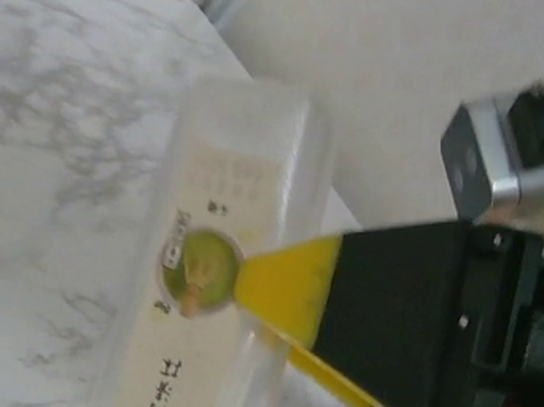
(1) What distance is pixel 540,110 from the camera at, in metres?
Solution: 0.223 m.
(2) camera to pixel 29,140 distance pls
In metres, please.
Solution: 0.424 m.
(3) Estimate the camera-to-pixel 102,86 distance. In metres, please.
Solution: 0.532 m.
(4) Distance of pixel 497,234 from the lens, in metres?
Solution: 0.184 m.
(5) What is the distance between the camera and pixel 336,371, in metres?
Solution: 0.174 m.
